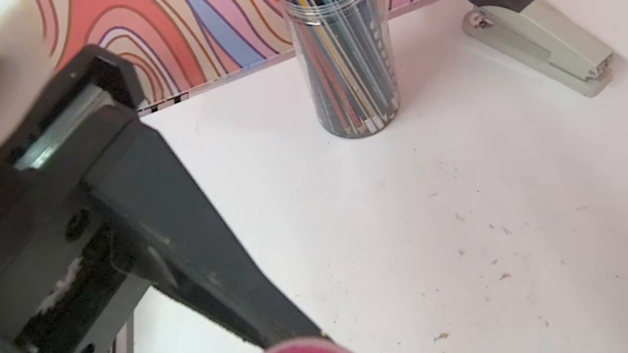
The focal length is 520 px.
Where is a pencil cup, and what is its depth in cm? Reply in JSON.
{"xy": [341, 37], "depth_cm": 42.4}
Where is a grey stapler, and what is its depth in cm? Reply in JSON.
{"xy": [507, 20], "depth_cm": 49.9}
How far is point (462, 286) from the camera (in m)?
0.391
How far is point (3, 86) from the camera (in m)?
0.065
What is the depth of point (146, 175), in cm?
13.0
